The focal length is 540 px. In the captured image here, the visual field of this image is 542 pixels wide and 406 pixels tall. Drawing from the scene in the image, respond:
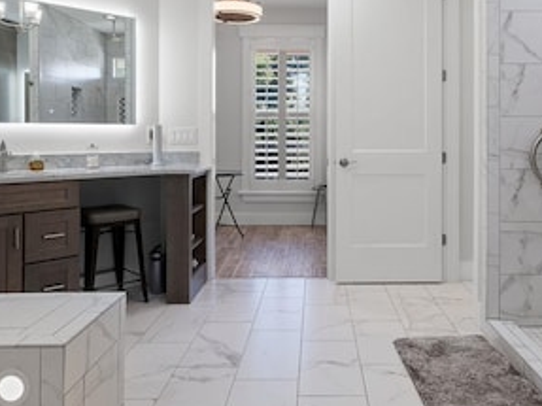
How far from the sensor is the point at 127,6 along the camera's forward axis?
151 inches

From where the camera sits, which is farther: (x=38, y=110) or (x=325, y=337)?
(x=38, y=110)

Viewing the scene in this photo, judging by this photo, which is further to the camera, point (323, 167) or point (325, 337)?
point (323, 167)

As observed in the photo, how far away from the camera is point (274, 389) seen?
7.88 ft

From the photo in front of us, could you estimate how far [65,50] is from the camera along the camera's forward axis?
366cm

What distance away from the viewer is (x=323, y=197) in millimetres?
6364

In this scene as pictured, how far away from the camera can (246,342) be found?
116 inches

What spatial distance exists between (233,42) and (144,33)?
8.60 feet

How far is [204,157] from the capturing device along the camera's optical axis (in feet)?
13.2

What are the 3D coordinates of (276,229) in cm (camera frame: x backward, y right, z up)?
(-630, 9, -28)

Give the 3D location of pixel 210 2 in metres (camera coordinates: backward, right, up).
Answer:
(-3.88, -0.44, 1.49)

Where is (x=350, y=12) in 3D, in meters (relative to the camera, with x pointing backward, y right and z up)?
(-3.71, 0.58, 1.38)

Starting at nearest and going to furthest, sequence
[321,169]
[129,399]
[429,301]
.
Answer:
1. [129,399]
2. [429,301]
3. [321,169]

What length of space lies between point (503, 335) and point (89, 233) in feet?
8.26

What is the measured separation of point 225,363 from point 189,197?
1245 mm

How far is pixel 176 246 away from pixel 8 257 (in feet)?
3.14

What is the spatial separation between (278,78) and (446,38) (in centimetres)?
294

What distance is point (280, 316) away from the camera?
11.0ft

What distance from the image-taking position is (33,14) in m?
3.48

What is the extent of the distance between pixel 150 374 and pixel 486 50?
2367mm

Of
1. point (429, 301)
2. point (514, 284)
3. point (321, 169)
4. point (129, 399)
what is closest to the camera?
point (129, 399)

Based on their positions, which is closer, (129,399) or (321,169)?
(129,399)

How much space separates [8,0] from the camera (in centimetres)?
338
